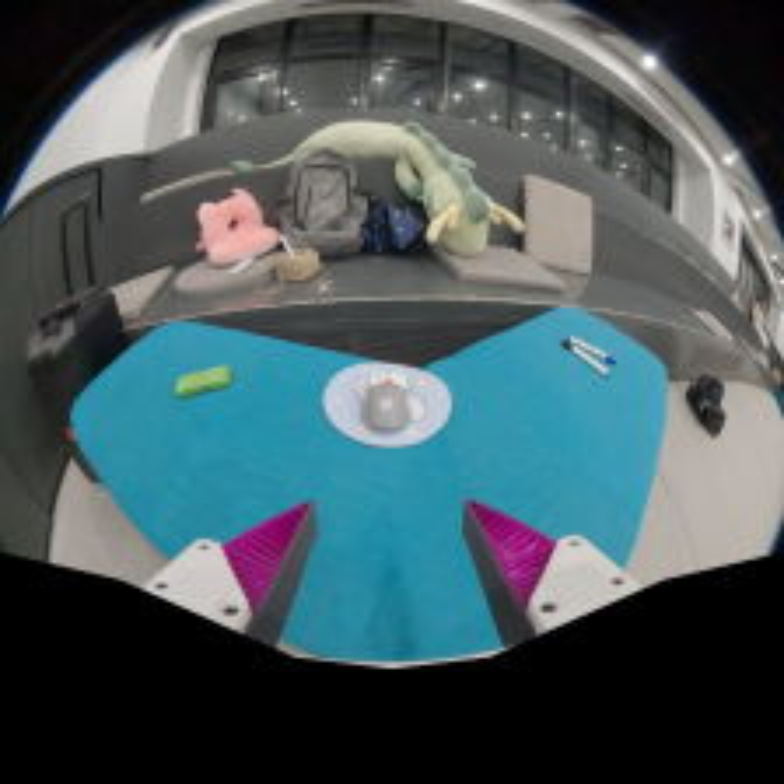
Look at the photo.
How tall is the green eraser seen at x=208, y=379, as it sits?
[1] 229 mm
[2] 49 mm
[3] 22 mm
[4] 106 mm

3

